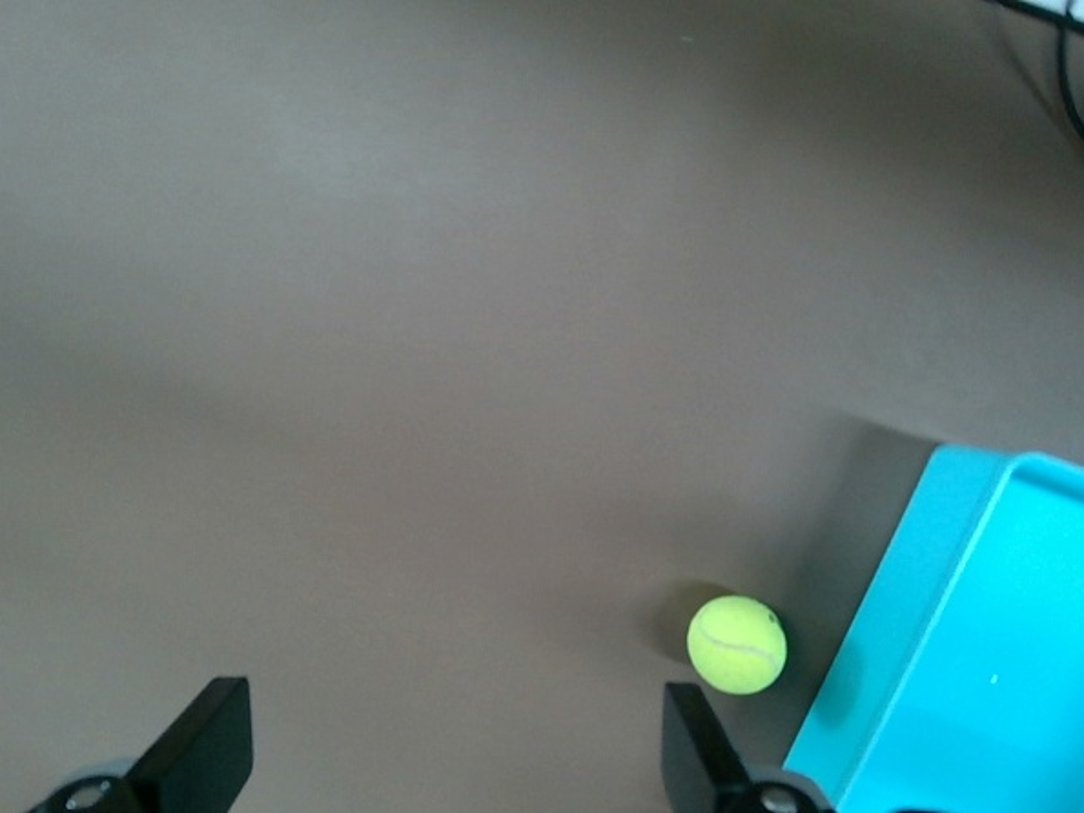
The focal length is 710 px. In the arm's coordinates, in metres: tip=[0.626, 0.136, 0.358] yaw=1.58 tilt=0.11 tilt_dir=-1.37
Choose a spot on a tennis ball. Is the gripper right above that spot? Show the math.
Tennis ball: at (736, 646)
Spot straight below the gripper: (541, 455)
Gap right in the image ≈ 0.131 m
Gap up in the image ≈ -0.119 m
Image right, in the arm's axes = (cos(yaw), sin(yaw)) = (cos(1.58), sin(1.58)) = (-0.009, 1.000)
Image up, in the arm's axes = (-sin(yaw), cos(yaw)) = (-1.000, -0.009)
Move = gap right × image right + gap up × image up = 0.131 × (-0.009, 1.000) + (-0.119) × (-1.000, -0.009) = (0.118, 0.132) m
Target = tip + move = (0.626, 0.136) + (0.118, 0.132) = (0.744, 0.268) m
Length of the move = √(0.118² + 0.132²) = 0.177 m
Lined up (within 0.02 m)? 0.177 ≥ 0.02, so no
